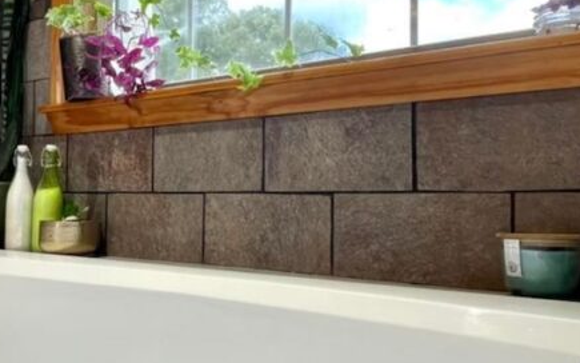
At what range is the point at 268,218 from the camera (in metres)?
1.34

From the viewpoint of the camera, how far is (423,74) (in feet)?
3.76

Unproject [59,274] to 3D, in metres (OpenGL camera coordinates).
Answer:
(-0.45, -0.18, -1.19)

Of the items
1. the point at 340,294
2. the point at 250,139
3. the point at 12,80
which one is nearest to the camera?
the point at 340,294

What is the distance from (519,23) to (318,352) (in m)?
0.74

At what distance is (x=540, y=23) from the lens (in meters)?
1.10

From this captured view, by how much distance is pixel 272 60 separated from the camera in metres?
1.45

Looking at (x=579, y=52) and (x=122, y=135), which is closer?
(x=579, y=52)

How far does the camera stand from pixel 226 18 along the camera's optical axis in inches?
62.0

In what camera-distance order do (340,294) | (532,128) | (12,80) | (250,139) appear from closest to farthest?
(340,294) → (532,128) → (250,139) → (12,80)

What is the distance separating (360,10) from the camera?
4.51 feet

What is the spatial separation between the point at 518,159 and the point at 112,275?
2.46 ft

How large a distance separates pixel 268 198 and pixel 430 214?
14.1 inches

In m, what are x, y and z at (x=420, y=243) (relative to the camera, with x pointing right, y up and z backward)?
(0.24, -0.11, -1.15)

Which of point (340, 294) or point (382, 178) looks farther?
point (382, 178)

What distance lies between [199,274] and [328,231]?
0.31 m

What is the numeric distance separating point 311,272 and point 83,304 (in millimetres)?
453

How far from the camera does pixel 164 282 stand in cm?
108

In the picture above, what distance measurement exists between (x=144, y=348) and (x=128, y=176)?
62 centimetres

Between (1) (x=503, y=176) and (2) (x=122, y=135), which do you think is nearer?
(1) (x=503, y=176)

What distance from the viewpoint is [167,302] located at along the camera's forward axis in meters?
1.05

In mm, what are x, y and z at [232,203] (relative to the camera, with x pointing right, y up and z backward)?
(-132, -50, -1387)

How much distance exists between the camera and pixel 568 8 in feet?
3.52
